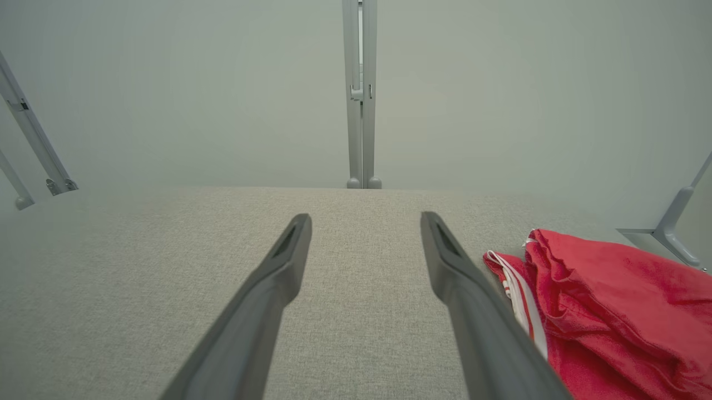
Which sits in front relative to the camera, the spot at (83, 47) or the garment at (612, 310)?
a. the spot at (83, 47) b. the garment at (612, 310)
b
